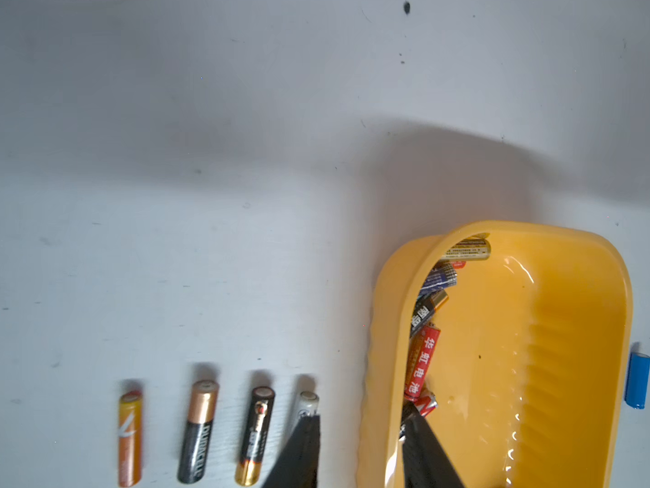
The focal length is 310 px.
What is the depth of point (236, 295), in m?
0.17
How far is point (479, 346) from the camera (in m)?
0.23
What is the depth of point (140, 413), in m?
0.16
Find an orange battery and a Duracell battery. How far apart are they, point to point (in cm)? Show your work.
Orange battery: pixel (130, 401), depth ≈ 15.5 cm
Duracell battery: pixel (203, 399), depth ≈ 16.2 cm
Gap in the image plane ≈ 3.3 cm
Depth gap = 16.2 - 15.5 = 0.7 cm
Straight-line distance = sqrt(gap in the image plane^2 + depth gap^2) = sqrt(3.3^2 + 0.7^2) = 3.4 cm
